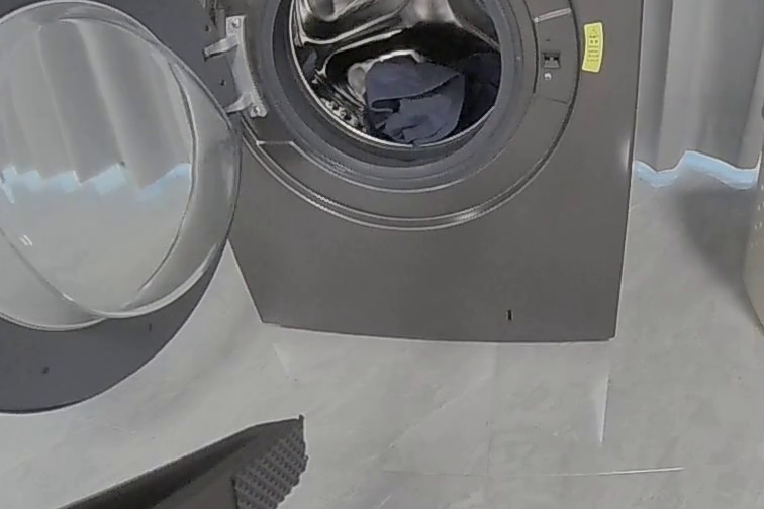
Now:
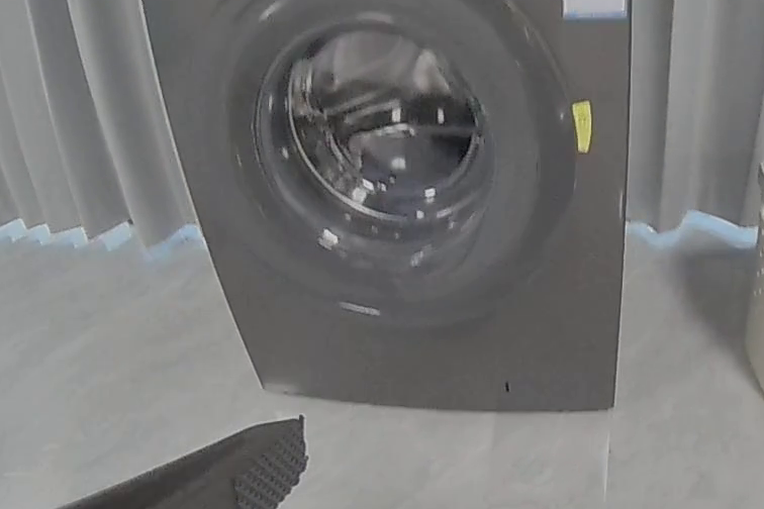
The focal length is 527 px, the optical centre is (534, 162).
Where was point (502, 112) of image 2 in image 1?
[510, 33]
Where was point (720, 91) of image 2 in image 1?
[721, 30]
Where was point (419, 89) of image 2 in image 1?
[422, 17]
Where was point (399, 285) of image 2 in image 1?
[402, 211]
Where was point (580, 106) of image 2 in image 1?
[592, 26]
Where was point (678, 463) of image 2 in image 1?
[678, 392]
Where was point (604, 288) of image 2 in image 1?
[610, 214]
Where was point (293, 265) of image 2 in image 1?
[293, 190]
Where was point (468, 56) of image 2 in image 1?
out of view
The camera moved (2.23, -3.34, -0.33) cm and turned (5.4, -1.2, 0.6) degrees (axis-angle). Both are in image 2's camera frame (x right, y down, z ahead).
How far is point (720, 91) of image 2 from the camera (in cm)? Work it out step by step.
In image 1: (721, 30)
Lens distortion: too large to triangulate
Depth by eye ≈ 117.3 cm
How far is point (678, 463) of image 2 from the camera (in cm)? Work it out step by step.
In image 1: (678, 392)
Lens distortion: too large to triangulate
Depth by eye ≈ 69.5 cm
